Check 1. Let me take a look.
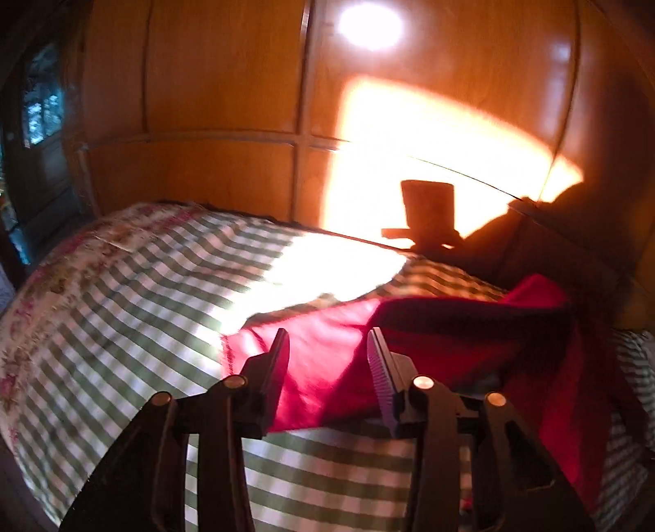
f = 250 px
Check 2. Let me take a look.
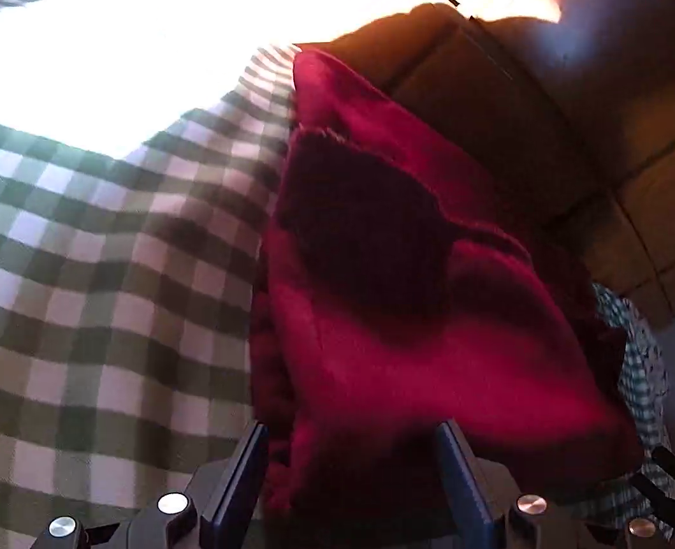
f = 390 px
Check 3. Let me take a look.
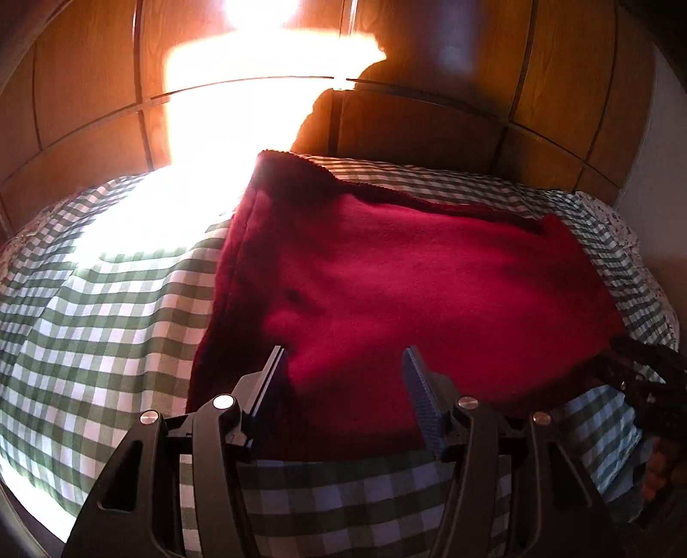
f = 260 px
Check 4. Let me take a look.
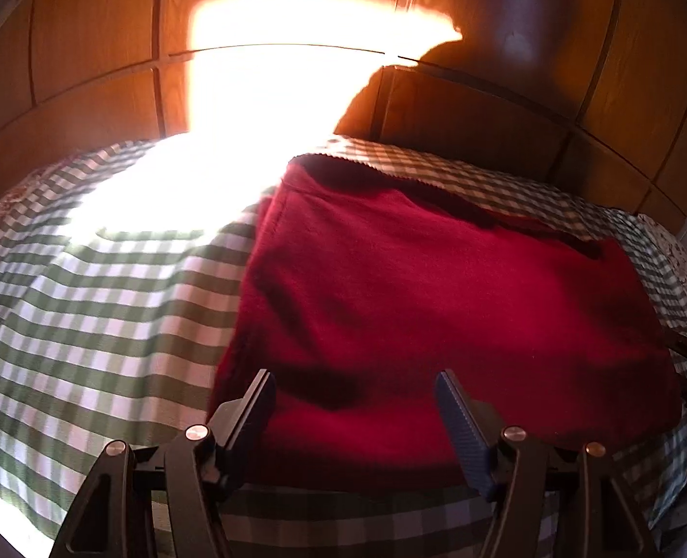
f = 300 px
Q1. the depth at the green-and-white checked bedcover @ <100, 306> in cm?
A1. 18.0

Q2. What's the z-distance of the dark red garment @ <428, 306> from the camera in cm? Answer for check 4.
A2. 15.7

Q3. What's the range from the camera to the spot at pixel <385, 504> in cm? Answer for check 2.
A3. 11.1

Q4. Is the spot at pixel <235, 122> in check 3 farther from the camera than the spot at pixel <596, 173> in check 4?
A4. No

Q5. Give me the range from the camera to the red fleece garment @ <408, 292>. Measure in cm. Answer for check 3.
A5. 16.5

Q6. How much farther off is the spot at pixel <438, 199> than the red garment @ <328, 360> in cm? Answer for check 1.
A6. 13.2

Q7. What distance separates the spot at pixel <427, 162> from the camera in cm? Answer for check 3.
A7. 49.4

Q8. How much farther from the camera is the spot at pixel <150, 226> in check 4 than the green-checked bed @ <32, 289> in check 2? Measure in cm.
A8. 13.7

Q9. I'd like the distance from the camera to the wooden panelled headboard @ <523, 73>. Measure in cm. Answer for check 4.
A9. 35.6

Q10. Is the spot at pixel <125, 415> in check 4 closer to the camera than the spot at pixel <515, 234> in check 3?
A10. Yes

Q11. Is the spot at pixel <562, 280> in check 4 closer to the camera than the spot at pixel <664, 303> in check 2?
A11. Yes

